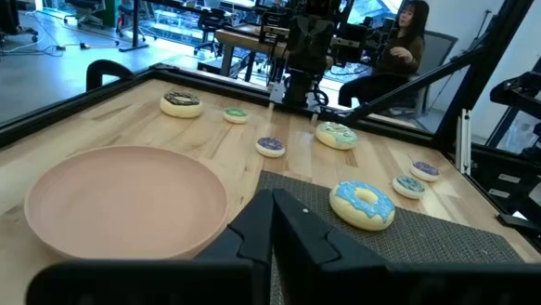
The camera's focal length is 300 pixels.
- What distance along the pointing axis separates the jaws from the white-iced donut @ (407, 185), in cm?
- Approximately 33.6 centimetres.
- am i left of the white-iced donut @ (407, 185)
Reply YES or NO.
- YES
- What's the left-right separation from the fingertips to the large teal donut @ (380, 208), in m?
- Just about 0.155 metres to the right.
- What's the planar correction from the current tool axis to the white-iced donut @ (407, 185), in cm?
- You'd move 24.7 centimetres to the right and 15.8 centimetres down.
